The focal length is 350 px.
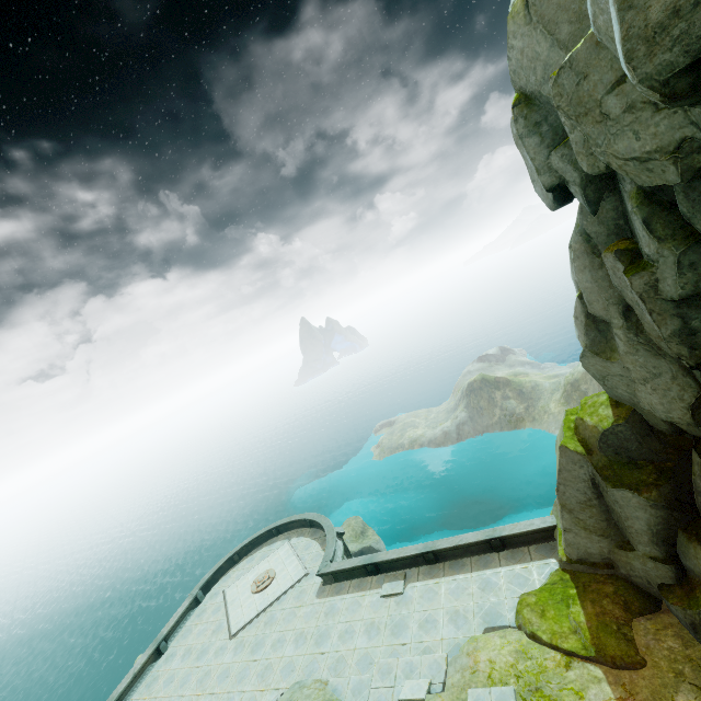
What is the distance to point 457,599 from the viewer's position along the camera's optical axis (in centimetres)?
1673

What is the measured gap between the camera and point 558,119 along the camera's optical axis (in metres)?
9.59

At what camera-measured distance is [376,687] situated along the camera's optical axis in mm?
14617

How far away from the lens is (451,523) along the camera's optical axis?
44.7 meters

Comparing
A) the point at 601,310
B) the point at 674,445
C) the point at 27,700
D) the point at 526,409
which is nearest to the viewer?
the point at 601,310

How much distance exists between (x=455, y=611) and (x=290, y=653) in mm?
9112

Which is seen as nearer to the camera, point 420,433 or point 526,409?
point 526,409

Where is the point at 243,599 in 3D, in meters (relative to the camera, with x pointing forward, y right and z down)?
(24.34, -7.42, 17.31)

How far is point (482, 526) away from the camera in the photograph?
128 ft

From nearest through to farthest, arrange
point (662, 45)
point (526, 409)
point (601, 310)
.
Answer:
point (662, 45) < point (601, 310) < point (526, 409)

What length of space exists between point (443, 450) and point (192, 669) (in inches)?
1605

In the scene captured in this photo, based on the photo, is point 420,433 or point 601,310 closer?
point 601,310

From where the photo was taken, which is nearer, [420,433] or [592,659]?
[592,659]

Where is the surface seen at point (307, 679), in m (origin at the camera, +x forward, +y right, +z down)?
(16.45, -2.03, 15.45)

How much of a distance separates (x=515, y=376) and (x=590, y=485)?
2022 inches

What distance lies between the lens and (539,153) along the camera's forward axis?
1018cm

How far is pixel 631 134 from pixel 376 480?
2263 inches

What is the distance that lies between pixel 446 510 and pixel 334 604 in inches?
1188

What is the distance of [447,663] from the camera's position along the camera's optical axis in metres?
14.3

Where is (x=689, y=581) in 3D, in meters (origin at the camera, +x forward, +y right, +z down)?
(11.73, 11.35, 7.72)

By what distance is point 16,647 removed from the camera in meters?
73.6

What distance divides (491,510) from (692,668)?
35580mm

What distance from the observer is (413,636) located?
16031mm
